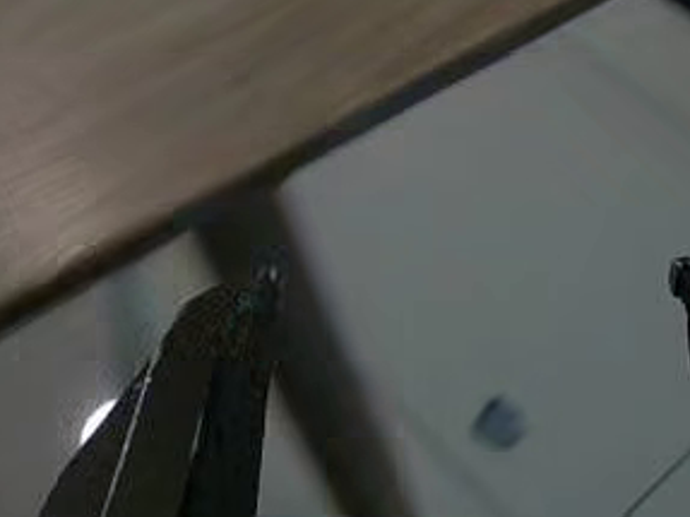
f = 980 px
[request] How do the point at (371, 107) and the point at (484, 506) compare, which is closer to the camera?
[reply] point at (371, 107)
[request] Estimate depth: the point at (32, 195). I need it in centimetres. Digits only.
[reply] 21.8
[request] Compute the depth of the point at (162, 188) in camera coordinates. I need it in centimetres. Digits only.
[reply] 21.9
